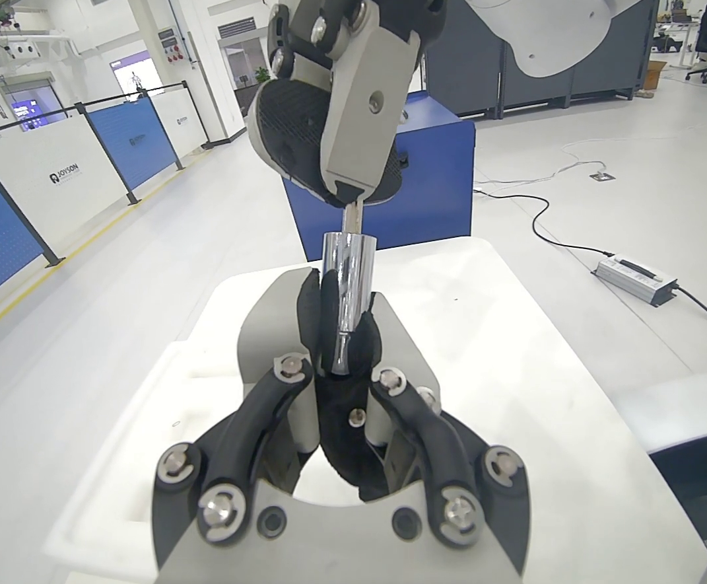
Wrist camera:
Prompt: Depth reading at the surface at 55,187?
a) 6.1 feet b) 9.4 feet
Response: b) 9.4 feet

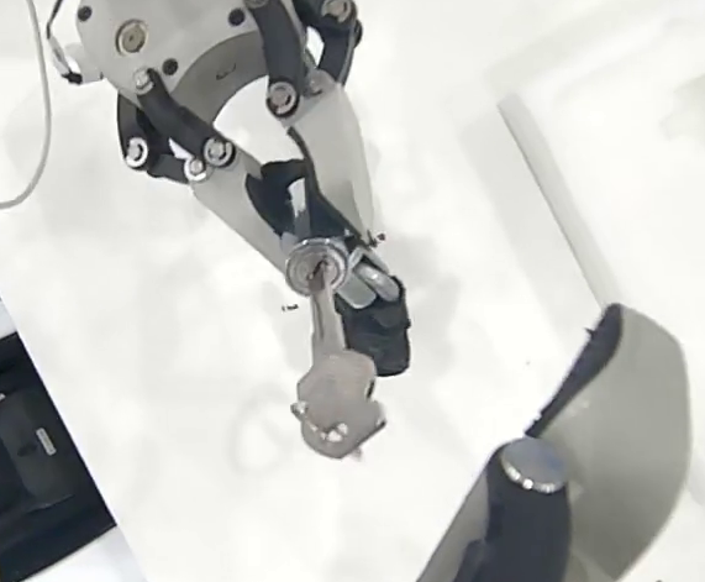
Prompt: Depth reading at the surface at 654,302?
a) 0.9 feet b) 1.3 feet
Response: b) 1.3 feet

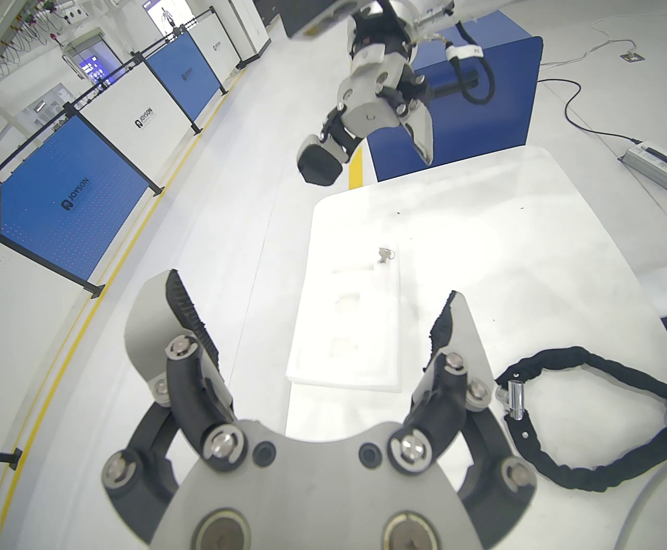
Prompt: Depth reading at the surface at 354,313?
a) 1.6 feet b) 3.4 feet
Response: a) 1.6 feet

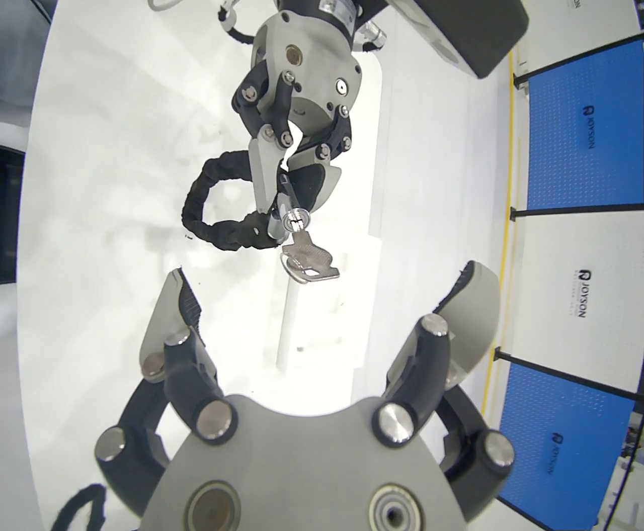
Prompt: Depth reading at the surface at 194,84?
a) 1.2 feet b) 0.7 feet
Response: a) 1.2 feet

